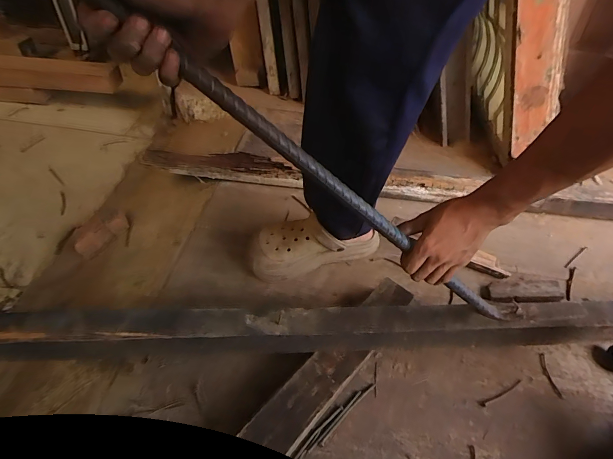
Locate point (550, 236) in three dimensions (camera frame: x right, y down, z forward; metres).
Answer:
(0.587, 0.017, 0.815)

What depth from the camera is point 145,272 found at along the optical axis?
2.472ft

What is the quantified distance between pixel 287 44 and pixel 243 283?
2.557 ft

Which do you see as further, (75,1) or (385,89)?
(75,1)

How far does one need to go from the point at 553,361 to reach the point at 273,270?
0.54m

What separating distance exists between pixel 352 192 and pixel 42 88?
1.68 metres

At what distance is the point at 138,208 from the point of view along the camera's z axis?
96.6cm

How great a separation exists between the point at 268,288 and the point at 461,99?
790mm

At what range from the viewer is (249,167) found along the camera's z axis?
90.2cm

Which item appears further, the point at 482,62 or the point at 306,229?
the point at 482,62

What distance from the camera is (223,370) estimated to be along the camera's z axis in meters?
0.58

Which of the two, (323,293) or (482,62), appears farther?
(482,62)

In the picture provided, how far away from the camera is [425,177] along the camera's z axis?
2.833 ft

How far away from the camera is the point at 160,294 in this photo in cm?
69.0

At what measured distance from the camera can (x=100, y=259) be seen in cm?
84.5

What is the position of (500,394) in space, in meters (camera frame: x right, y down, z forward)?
(0.322, 0.273, 0.567)

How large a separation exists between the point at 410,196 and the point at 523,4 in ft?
1.49

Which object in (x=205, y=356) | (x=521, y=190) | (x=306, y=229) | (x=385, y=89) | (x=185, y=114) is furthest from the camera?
(x=185, y=114)

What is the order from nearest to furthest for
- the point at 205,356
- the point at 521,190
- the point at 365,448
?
1. the point at 521,190
2. the point at 365,448
3. the point at 205,356

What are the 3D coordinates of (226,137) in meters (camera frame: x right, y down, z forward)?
(-0.238, -0.277, 1.081)

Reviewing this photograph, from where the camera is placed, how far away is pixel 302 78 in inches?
44.81

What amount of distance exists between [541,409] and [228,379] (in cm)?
51.1

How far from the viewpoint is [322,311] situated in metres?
0.53
